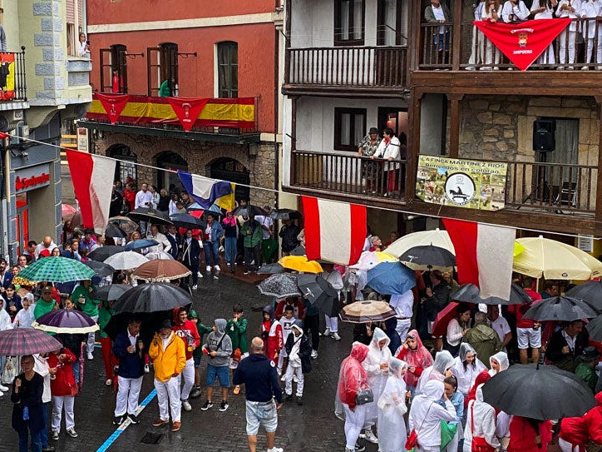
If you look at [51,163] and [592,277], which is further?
[51,163]

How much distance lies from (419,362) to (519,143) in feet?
33.3

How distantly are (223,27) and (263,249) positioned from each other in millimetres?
8650

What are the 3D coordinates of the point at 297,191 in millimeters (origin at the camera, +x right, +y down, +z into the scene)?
(-127, -1028, 25611)

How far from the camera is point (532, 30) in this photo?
64.0ft

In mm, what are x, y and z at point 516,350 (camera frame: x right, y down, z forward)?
(4014, 2314, 16921)

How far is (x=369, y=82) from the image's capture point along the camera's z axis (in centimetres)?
2406

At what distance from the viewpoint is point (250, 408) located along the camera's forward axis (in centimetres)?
1264

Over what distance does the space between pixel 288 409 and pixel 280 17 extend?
625 inches

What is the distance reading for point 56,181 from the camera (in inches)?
909

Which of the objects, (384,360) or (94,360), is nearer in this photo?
(384,360)

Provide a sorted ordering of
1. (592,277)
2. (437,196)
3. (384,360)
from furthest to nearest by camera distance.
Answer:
(437,196) → (592,277) → (384,360)

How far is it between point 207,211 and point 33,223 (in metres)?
5.57

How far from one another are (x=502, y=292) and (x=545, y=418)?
17.0 ft

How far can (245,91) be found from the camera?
29396 millimetres

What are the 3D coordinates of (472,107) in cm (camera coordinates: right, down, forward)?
(432, -301, 2255)

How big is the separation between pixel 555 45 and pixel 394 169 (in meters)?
5.21

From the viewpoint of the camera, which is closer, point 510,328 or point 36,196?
point 510,328

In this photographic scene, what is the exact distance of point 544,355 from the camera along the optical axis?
15.8 meters

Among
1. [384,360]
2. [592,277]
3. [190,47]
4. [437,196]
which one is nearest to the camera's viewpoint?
[384,360]

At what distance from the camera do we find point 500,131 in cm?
2224

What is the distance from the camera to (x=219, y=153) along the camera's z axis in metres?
30.1

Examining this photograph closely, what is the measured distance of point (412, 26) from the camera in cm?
2259
